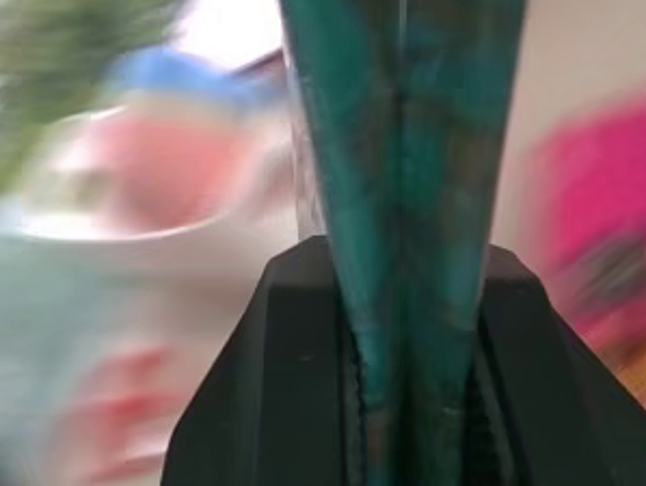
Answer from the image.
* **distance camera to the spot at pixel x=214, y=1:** 61.8 cm
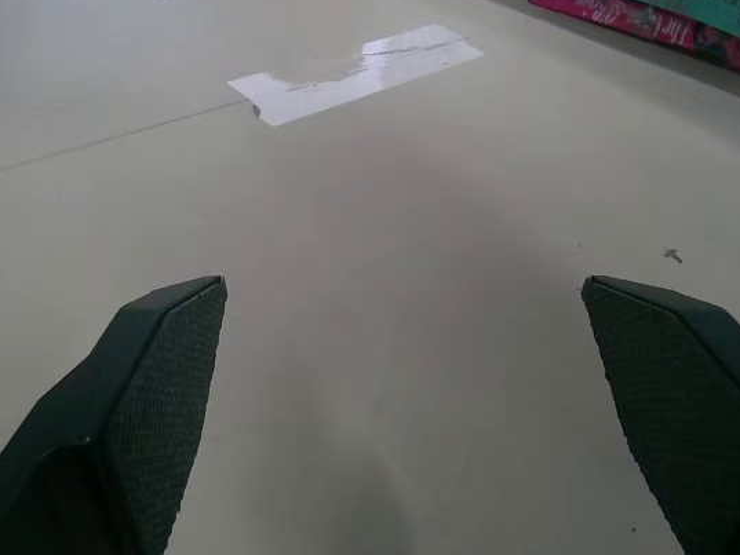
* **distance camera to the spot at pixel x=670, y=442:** 7.8 cm
